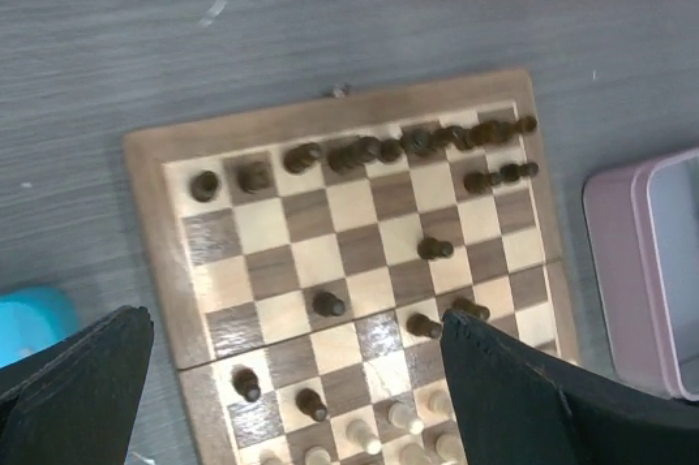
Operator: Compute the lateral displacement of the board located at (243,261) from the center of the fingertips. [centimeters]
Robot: About 3.4 cm left.
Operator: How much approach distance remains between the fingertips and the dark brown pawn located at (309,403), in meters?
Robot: It's 0.050 m.
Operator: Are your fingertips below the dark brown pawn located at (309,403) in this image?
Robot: No.
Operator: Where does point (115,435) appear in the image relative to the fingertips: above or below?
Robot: In the image, point (115,435) is below the fingertips.
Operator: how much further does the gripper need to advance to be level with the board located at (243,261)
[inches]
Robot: The board located at (243,261) is 4.6 in ahead.
